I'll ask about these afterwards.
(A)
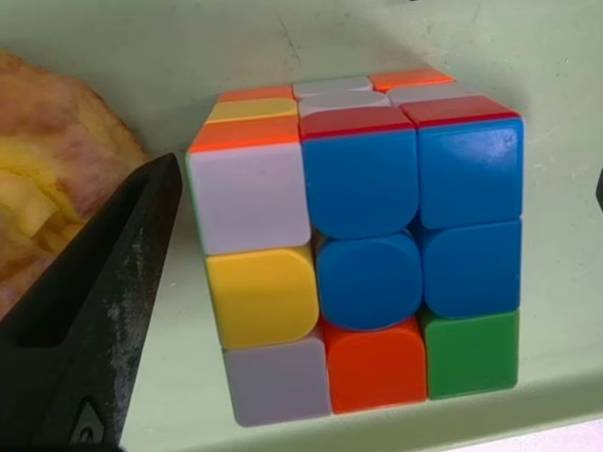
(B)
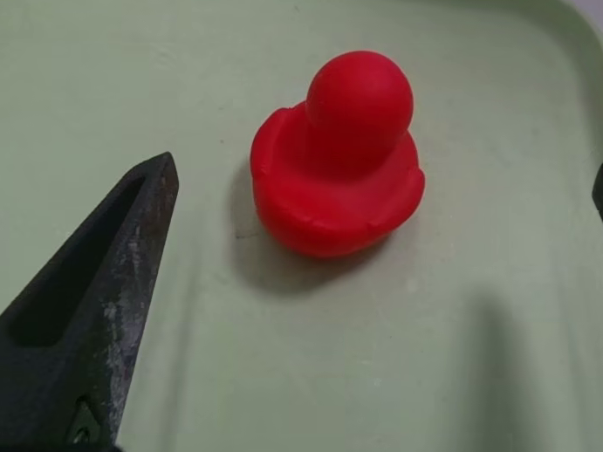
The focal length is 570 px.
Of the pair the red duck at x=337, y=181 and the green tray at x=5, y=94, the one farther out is the green tray.
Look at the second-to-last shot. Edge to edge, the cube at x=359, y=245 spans 1.8 cm.
